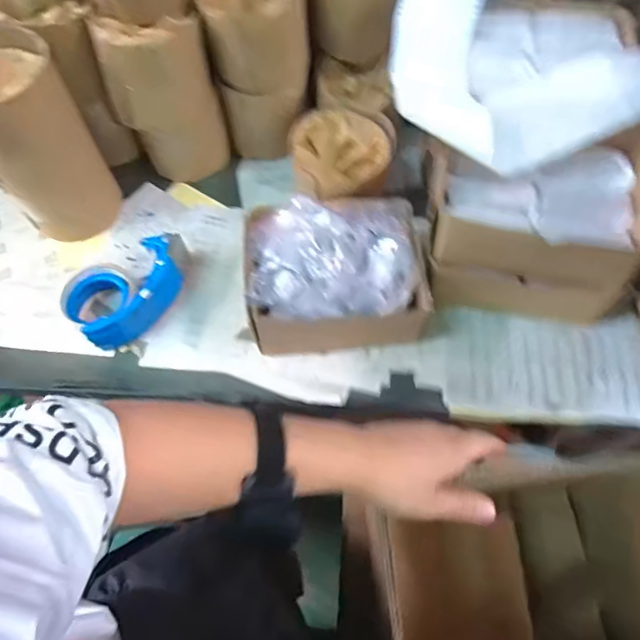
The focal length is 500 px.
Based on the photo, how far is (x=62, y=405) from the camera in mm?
282

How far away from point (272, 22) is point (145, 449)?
0.465m

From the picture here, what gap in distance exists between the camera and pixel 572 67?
0.516 metres

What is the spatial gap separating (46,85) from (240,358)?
34.1 cm

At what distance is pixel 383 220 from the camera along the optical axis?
0.537 metres

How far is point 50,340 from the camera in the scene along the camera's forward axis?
60.7 cm

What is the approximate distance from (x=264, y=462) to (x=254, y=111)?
0.465m

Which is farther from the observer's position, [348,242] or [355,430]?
[348,242]

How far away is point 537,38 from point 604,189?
183mm

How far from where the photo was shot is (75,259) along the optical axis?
655mm

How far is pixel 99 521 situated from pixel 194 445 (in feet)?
0.333

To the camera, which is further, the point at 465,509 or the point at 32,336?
the point at 32,336

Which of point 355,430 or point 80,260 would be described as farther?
point 80,260

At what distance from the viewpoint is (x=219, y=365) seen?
1.896 ft

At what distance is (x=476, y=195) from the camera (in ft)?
1.687

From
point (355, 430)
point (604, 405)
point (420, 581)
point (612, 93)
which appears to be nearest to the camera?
point (355, 430)

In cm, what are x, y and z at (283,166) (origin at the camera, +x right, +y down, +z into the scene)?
(-5.1, -21.3, 69.3)

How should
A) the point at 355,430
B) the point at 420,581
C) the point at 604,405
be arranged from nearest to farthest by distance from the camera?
the point at 355,430, the point at 604,405, the point at 420,581

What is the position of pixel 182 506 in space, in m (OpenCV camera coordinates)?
(-0.093, 0.126, 0.338)

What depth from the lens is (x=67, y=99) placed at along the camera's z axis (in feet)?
1.728

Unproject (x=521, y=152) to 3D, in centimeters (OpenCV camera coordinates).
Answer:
(19.8, -16.4, 49.0)

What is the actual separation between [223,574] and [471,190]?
0.435 metres

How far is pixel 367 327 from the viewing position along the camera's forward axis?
58.2 cm
